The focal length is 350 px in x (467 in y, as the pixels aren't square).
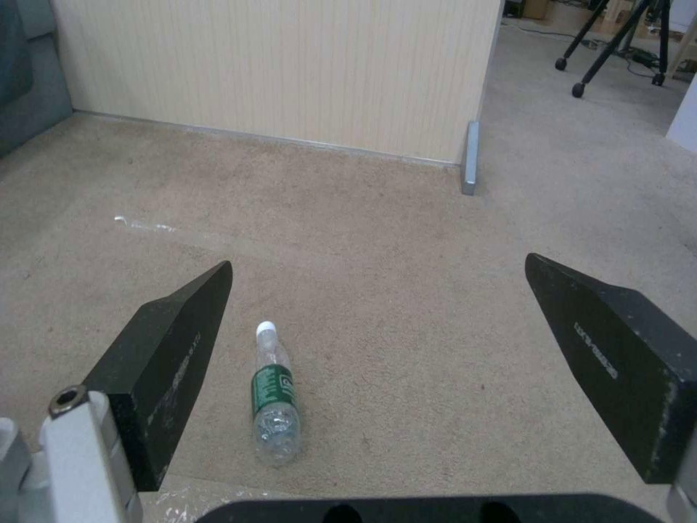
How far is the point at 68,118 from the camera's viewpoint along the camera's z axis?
106.2 centimetres

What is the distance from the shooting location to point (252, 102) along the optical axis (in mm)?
1047

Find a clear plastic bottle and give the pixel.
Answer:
(275, 395)

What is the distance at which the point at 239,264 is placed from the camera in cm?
72.0

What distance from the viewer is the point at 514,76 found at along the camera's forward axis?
185.2 cm

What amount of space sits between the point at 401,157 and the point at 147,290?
75.7 cm

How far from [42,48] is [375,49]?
3.002 feet

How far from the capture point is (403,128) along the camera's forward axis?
3.498 ft

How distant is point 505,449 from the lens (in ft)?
1.693

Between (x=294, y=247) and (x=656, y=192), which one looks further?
(x=656, y=192)

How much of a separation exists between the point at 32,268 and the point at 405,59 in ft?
3.021

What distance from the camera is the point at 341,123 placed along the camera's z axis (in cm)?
106.7

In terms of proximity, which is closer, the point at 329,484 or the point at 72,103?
the point at 329,484

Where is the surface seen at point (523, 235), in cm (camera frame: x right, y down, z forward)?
(43.4, -4.8, 88.4)

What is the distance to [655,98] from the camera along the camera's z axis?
1.843m

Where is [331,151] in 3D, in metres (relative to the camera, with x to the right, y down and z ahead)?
(-0.057, -0.252, 1.082)

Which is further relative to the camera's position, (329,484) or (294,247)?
(294,247)

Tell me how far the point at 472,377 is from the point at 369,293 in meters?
0.223
